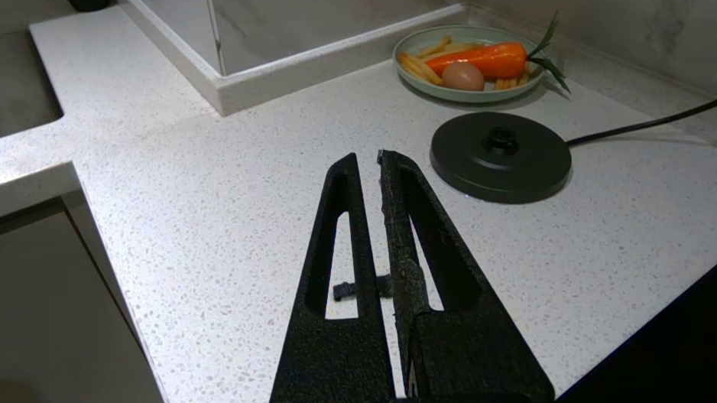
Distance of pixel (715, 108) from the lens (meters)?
0.543 m

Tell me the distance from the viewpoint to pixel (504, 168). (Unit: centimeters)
48.8 cm

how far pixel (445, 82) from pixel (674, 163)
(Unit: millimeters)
260 mm

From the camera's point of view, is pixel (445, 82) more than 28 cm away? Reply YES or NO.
YES

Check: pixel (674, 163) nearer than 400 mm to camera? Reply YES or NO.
NO

